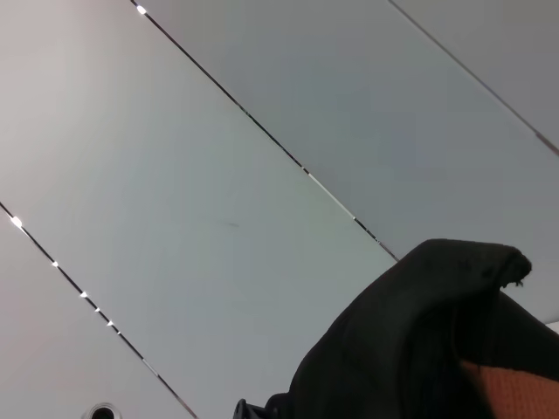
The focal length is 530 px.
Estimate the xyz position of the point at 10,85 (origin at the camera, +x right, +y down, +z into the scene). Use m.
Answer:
(-0.471, -0.214, 0.914)

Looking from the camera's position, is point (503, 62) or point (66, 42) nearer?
point (503, 62)

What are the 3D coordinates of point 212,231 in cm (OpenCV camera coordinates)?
(-12.2, 3.6, 89.1)

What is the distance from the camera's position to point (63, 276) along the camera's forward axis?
2.701ft

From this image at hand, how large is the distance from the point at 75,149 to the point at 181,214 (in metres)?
0.21

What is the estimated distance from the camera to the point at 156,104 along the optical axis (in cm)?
95.5

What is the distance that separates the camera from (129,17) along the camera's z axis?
3.298 feet

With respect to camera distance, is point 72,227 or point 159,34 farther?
point 159,34

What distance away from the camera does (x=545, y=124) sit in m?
0.56

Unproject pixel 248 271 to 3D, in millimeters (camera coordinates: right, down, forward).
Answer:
(-61, 102, 879)

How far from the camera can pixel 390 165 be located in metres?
0.78

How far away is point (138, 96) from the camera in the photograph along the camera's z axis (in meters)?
0.95

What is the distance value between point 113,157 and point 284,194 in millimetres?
300

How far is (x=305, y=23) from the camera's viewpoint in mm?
716

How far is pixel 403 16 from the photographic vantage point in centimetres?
59.8

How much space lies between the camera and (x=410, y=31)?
604mm

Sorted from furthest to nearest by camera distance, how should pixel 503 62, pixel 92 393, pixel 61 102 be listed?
pixel 61 102
pixel 92 393
pixel 503 62

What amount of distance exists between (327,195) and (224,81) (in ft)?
0.92

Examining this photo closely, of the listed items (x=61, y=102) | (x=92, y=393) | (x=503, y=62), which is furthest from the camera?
(x=61, y=102)

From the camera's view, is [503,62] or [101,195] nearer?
[503,62]

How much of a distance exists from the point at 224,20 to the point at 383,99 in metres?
0.31

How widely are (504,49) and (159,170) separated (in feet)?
1.91

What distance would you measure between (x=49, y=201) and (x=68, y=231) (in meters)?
0.06
